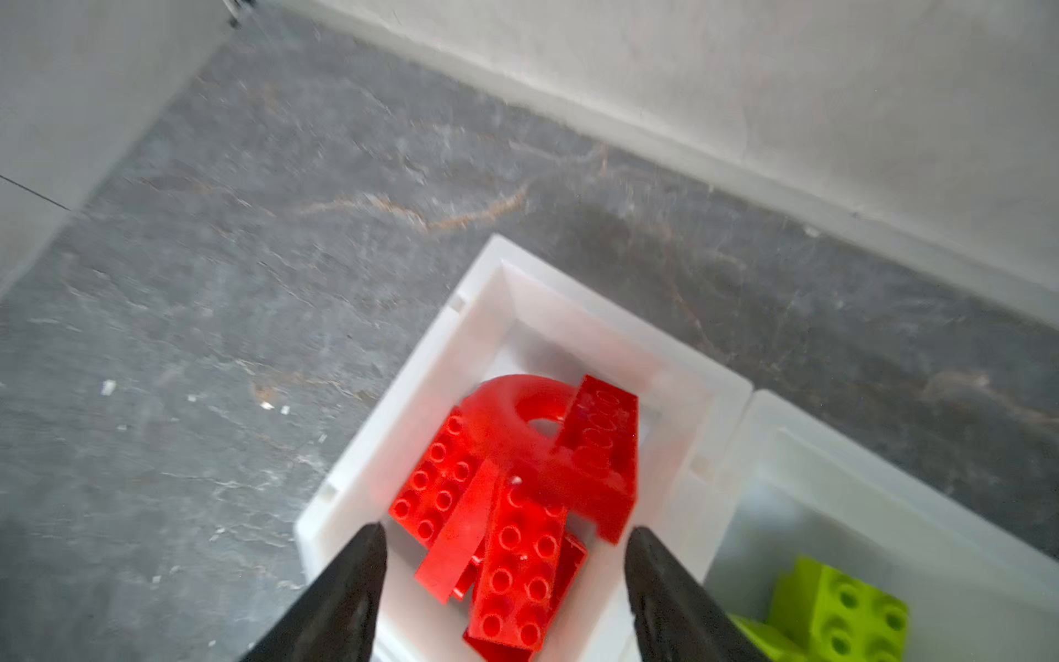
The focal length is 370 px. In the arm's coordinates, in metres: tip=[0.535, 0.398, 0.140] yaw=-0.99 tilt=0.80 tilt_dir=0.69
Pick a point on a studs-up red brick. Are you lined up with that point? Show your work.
Studs-up red brick: pixel (494, 486)
Spot straight below the gripper: (521, 510)
Offset right in the image ≈ -0.014 m
Offset up in the image ≈ 0.008 m
Image right, in the arm's axes = (cos(yaw), sin(yaw)) = (cos(-0.99), sin(-0.99)) = (0.549, -0.836)
Image up, in the arm's axes = (-sin(yaw), cos(yaw)) = (0.836, 0.549)
Move = offset right · image right + offset up · image up = -0.014 · (0.549, -0.836) + 0.008 · (0.836, 0.549) = (-0.001, 0.016) m
Goal = tip + move = (0.535, 0.398) + (-0.001, 0.016) = (0.534, 0.414) m
Length of the move = √((-0.001)² + 0.016²) = 0.016 m
Lined up (within 0.02 m)? 0.016 < 0.02, so yes
